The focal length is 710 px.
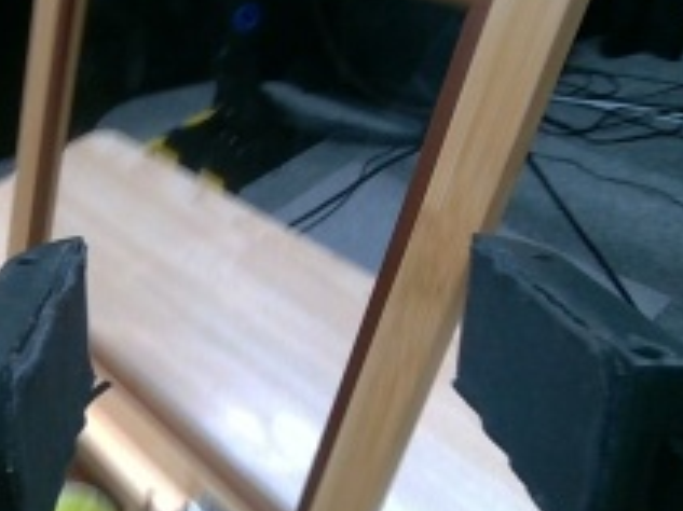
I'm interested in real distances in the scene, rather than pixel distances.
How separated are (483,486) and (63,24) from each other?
300 mm

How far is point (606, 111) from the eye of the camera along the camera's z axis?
73.01 inches

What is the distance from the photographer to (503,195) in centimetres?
19.5

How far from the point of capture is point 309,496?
9.47 inches

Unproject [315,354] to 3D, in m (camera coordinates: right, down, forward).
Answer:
(-0.011, 0.038, 0.274)

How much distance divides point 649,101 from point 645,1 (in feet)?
0.982

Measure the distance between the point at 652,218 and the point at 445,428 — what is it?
51.13 inches

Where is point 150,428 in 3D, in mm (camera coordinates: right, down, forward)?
(-80, 73, 288)

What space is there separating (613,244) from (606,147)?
34.9 centimetres

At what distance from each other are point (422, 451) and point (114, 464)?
0.552 feet

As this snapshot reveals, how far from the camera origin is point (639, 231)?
1521 millimetres

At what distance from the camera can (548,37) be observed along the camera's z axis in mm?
178

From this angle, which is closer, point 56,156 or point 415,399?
point 415,399

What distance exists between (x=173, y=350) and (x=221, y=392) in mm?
32

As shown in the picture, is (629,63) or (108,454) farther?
(629,63)

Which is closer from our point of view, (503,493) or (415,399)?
(415,399)

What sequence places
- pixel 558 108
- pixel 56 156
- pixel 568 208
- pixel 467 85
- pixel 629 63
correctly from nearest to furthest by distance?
pixel 467 85, pixel 56 156, pixel 568 208, pixel 558 108, pixel 629 63

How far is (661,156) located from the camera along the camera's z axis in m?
1.713

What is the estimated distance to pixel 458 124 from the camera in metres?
0.192

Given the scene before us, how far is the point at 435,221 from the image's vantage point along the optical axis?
0.199 metres

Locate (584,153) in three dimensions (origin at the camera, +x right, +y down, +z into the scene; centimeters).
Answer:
(54.2, -23.6, 172.4)

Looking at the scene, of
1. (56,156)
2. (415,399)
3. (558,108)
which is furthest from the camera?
(558,108)

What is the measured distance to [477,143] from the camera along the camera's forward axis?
7.50 inches
